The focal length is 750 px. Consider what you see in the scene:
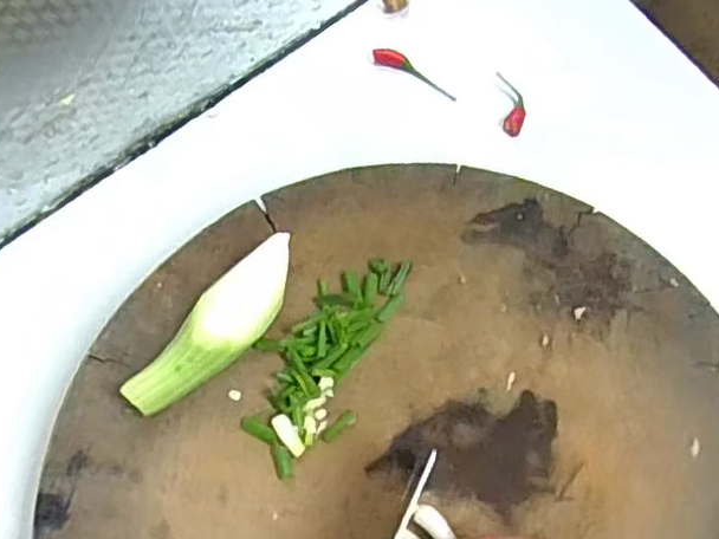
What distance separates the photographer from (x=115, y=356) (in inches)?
17.13

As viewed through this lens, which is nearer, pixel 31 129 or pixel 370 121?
pixel 31 129

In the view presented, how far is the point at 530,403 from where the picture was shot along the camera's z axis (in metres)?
0.42

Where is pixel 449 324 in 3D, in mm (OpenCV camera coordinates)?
(53, 32, 431)

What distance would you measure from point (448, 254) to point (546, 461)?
13.0 cm

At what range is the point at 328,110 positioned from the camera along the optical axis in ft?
1.75

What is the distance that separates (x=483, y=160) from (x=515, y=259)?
0.338ft

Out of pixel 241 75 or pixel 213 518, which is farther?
pixel 241 75

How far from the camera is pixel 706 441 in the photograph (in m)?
0.41

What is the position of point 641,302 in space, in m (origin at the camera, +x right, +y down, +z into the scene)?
(0.165, 0.019, 0.429)

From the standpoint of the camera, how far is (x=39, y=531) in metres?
0.41

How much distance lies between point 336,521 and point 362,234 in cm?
16.4

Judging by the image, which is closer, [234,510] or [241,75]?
[234,510]

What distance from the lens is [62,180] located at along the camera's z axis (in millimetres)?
503

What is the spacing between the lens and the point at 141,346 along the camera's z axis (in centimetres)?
43.7

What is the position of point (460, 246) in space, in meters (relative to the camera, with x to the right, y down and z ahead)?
(0.060, -0.014, 0.443)

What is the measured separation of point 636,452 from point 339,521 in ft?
0.55

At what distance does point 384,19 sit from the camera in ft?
1.79

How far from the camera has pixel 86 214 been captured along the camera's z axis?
52.7 centimetres

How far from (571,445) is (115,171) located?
0.35 metres

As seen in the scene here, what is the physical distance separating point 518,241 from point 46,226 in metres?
0.32
